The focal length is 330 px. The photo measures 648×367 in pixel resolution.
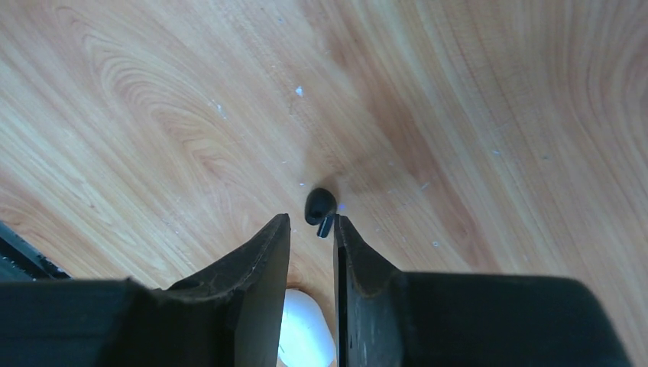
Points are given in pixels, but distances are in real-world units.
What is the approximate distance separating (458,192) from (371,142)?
48mm

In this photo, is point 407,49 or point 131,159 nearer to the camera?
point 407,49

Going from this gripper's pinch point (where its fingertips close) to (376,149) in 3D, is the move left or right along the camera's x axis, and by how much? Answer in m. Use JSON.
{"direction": "right", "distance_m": 0.031}

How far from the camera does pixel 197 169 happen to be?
0.17 m

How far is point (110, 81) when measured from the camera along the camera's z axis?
0.514ft

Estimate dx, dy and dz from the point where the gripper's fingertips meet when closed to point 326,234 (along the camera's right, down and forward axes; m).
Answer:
(0.009, 0.010, 0.028)

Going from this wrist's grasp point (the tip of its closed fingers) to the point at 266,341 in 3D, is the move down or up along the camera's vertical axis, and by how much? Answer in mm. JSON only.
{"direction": "down", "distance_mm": 29}

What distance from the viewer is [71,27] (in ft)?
0.48

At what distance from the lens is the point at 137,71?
0.496 ft

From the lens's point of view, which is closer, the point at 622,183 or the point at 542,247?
the point at 622,183

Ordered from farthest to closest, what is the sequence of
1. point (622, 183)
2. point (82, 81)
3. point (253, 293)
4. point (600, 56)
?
point (82, 81) → point (622, 183) → point (600, 56) → point (253, 293)

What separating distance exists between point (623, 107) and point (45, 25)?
0.24 meters

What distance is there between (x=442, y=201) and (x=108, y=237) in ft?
0.69

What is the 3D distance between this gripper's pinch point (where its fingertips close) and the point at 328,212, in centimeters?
1.9

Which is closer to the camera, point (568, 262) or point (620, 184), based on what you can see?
point (620, 184)

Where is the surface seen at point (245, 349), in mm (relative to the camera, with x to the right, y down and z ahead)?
(-17, 38, 74)

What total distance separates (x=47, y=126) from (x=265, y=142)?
0.409 ft

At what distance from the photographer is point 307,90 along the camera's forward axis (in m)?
0.14

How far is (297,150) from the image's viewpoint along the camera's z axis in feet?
0.52

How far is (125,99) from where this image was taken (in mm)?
160

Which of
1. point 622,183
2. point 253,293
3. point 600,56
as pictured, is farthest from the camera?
point 622,183

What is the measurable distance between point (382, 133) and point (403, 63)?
31 mm

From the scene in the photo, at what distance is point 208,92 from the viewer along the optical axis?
0.15 m

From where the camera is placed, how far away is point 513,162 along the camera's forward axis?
0.465 ft

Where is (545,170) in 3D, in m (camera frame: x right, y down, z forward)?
(0.098, -0.005, 0.141)

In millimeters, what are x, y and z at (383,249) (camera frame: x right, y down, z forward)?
(34, 37, 180)

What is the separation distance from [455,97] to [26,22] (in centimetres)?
19.3
